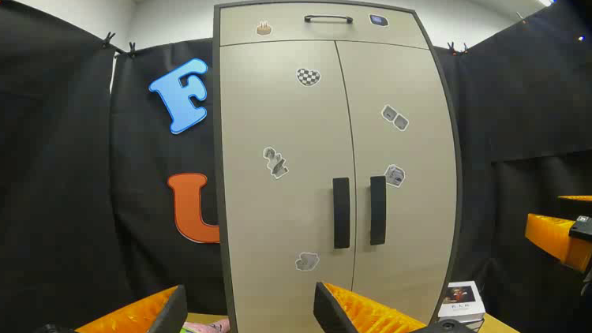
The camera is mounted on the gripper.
Give the depth of the surface at (211, 196) relative to the camera.
93.8 centimeters.

Give the depth of the surface at (38, 193) relative to the camera.
46.6 centimeters.

Give the depth of the surface at (201, 126) relative to the camera.
94.9 centimeters.

Give the depth of the surface at (255, 120) relative to the camera.
47.9 centimeters.

Give the depth of the surface at (192, 39) relative to the camera.
101.1 centimeters.

Give the depth of the surface at (271, 118) relative to the camera.
48.2 centimeters.

